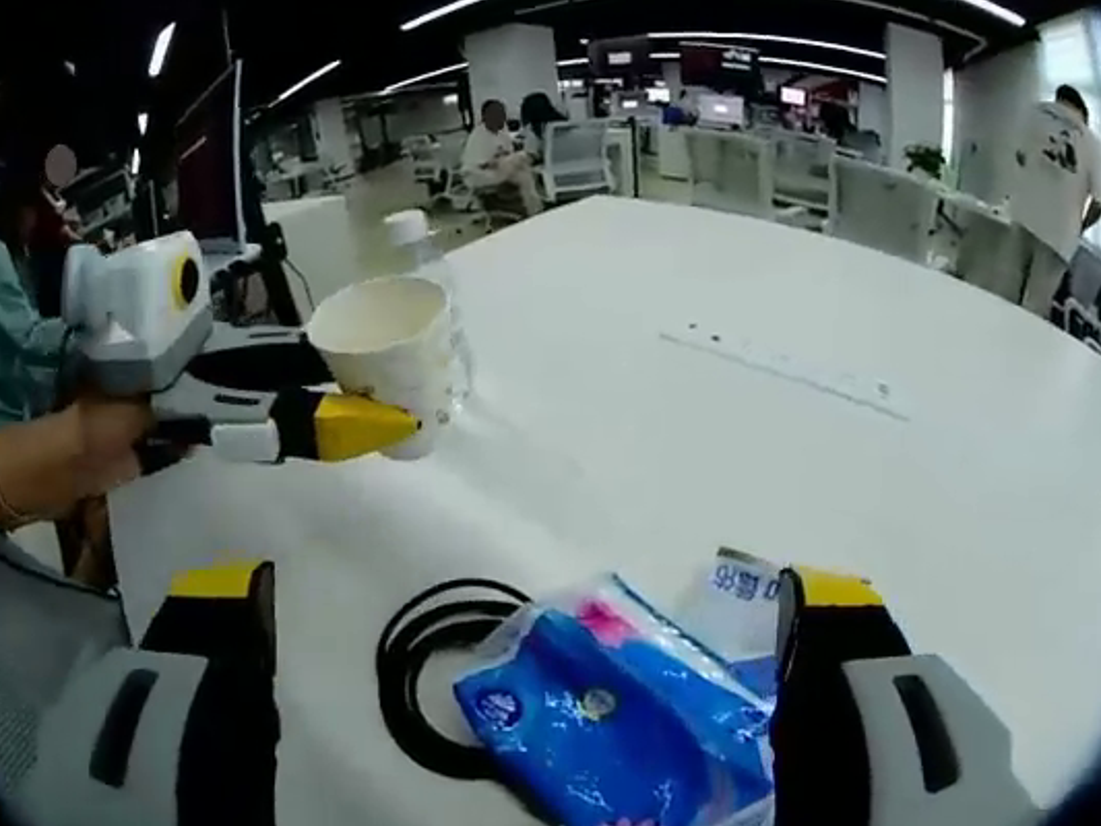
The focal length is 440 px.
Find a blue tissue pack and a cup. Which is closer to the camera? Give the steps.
Blue tissue pack: at (610, 713), depth ≈ 14.0 cm
Cup: at (381, 331), depth ≈ 22.5 cm
Compare the depths: 14.0 < 22.5
Closer to the camera: blue tissue pack
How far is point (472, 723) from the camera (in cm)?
14.0
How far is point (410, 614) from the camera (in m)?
0.231
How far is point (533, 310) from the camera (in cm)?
53.8
